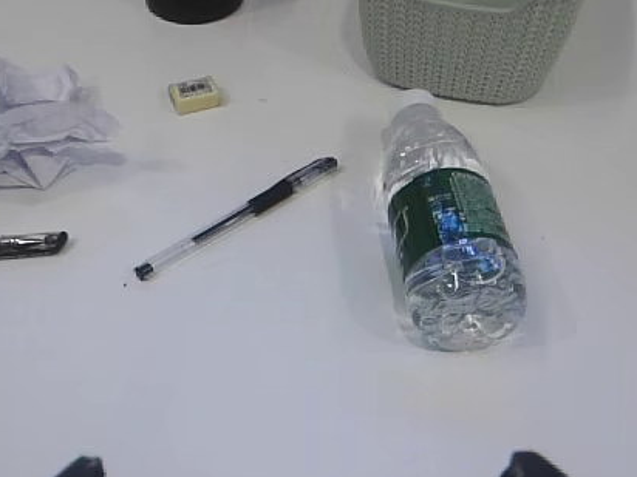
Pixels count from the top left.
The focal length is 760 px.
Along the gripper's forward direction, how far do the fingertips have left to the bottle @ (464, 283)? around 9.0 in
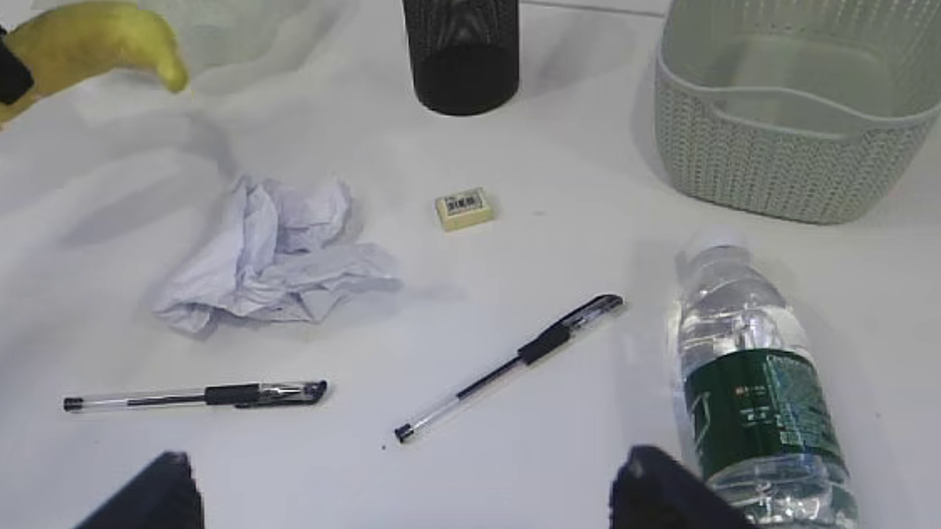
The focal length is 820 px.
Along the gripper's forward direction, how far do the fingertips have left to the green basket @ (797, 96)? around 12.9 in
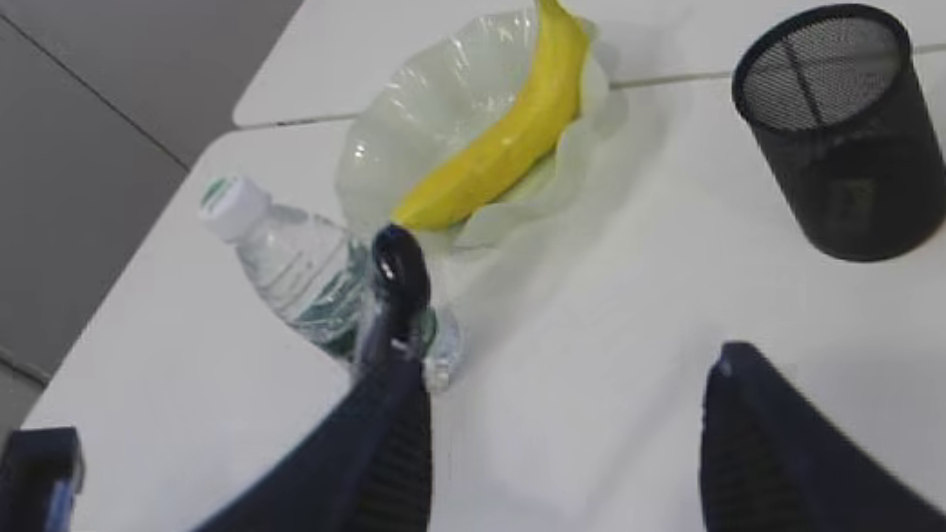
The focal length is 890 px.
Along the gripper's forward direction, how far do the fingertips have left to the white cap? around 12.3 in
